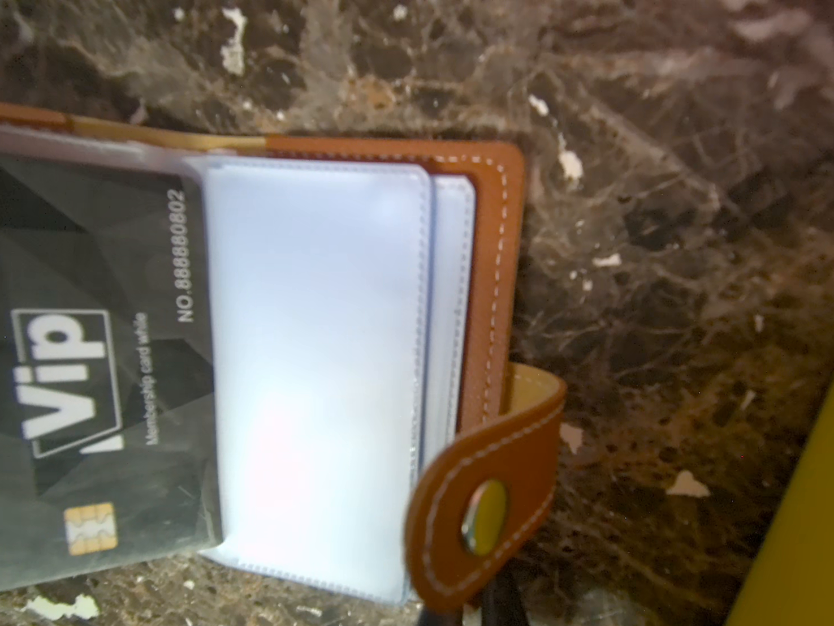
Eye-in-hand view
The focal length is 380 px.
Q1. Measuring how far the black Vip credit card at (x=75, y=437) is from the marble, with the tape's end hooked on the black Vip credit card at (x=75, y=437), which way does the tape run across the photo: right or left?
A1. right

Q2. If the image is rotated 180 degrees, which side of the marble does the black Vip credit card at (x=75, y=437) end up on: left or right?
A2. right

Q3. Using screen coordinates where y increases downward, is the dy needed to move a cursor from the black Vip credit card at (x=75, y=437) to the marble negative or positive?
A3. negative

